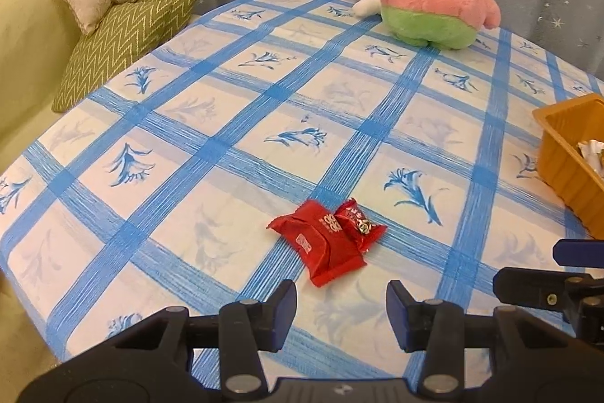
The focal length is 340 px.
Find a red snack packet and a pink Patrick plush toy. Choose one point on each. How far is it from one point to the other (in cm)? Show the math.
Red snack packet: pixel (310, 229), depth ≈ 22.4 cm
Pink Patrick plush toy: pixel (433, 1), depth ≈ 38.8 cm
Offset in the image plane ≈ 32.7 cm
Depth offset = 38.8 − 22.4 = 16.4 cm
Straight-line distance = √(offset in the image plane² + depth offset²) = √(32.7² + 16.4²) = 36.6 cm
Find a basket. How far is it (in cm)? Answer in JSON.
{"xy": [573, 121], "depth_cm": 33.4}
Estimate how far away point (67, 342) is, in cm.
16.4
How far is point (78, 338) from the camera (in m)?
0.168
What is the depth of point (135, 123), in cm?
29.9
